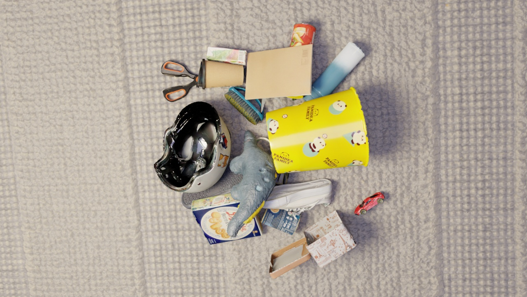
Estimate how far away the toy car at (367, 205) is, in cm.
117.9
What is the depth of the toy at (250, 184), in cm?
109.7
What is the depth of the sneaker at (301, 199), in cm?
116.6
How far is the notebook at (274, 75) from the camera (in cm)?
111.8
